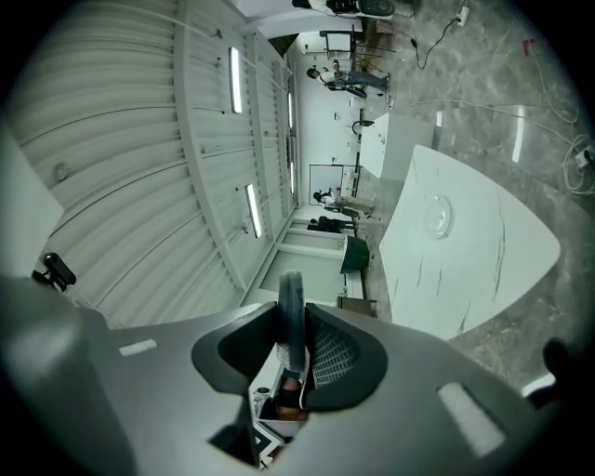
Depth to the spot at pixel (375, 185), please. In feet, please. Roughly 10.9 feet.
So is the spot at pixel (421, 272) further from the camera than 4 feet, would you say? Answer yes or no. No.
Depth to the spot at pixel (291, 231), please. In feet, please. 17.7 feet from the camera.
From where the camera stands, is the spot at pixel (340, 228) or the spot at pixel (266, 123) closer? The spot at pixel (266, 123) sits closer.
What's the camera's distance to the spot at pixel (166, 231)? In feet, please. Close to 4.6 feet.
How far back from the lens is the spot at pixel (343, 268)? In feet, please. That's 11.6 feet.
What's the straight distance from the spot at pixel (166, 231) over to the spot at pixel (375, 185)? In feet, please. The distance is about 14.4 feet.
